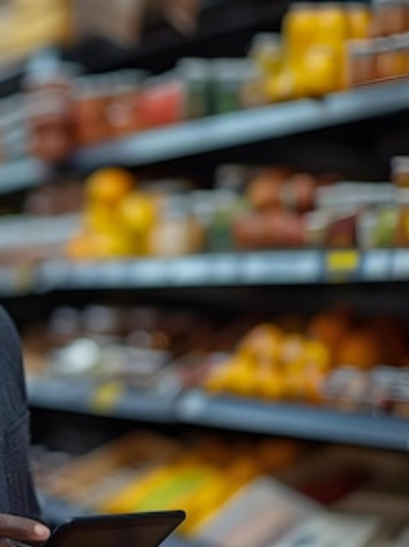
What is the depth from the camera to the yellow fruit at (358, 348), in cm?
364.6
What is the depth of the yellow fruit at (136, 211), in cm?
439.1
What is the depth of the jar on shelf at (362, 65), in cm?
329.7
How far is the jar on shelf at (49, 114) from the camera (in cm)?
485.9
